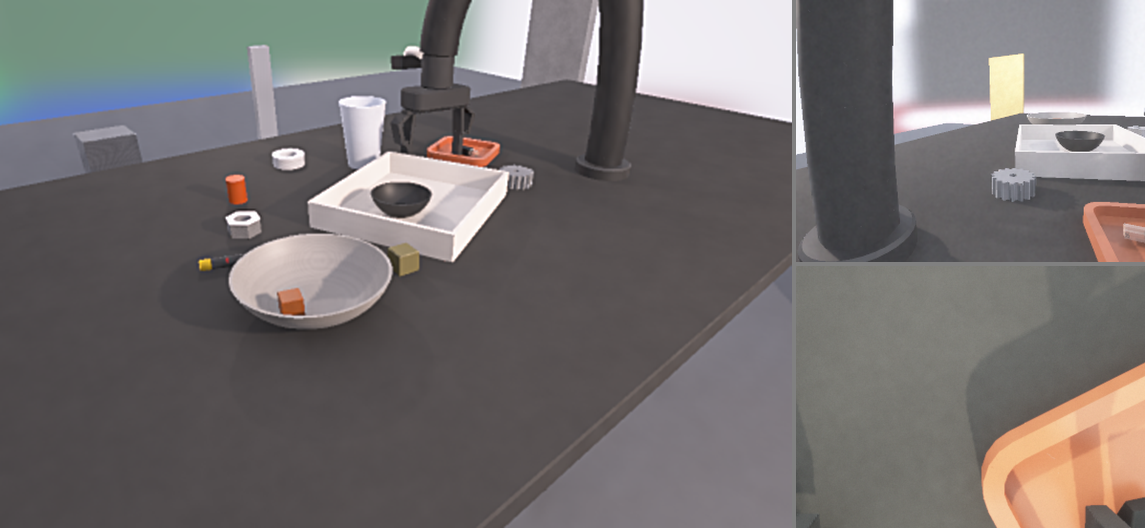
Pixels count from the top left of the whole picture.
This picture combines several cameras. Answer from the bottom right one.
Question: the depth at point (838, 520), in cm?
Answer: approx. 15.8 cm

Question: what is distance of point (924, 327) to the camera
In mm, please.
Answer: approx. 143 mm

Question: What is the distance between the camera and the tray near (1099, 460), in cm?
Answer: approx. 15.2 cm

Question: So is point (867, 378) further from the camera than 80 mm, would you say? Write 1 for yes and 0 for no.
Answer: 1

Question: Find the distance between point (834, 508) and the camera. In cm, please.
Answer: approx. 15.7 cm

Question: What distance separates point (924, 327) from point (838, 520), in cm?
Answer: approx. 9.1 cm

